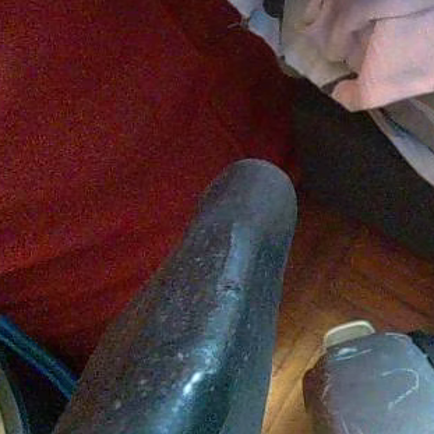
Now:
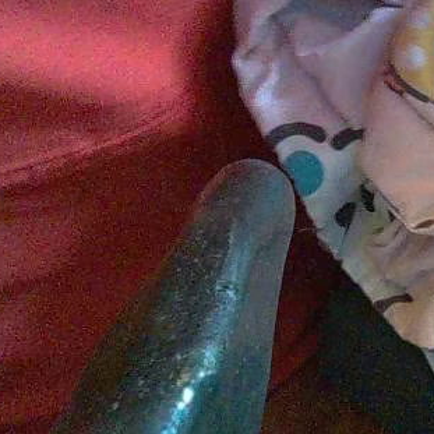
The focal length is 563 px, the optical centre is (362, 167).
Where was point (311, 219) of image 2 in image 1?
[234, 7]
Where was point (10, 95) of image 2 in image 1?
out of view
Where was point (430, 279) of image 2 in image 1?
[362, 42]
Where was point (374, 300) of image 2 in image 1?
[321, 85]
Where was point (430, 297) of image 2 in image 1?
[363, 58]
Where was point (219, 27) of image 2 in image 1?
out of view
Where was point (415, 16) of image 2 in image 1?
out of view
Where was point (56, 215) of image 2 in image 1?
out of view
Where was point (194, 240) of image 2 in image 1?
on the gripper
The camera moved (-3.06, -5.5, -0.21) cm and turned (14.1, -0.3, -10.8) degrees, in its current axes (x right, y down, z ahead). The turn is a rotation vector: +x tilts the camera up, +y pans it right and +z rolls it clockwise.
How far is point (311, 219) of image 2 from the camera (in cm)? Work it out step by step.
In image 1: (234, 7)
Lens distortion: small
With the camera's turn undone = (234, 7) rotated by (-14.1, 0.3, 10.8) degrees = (261, 129)
Parallax in y = 129 - 219 = -90 px
Pixels from centre = 129 - 167 = -38 px
Depth = (focal length · move down - pixels from centre · move ahead) / parallax = (563 · (-5.5) - (-38) · (-0.21)) / (-90) = (-3096.5 - 7.98) / (-90) = -3104.48 / (-90) = 34.5 cm
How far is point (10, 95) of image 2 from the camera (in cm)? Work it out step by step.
In image 1: out of view, so can't triangulate
Estimated depth ≈ 22.6 cm
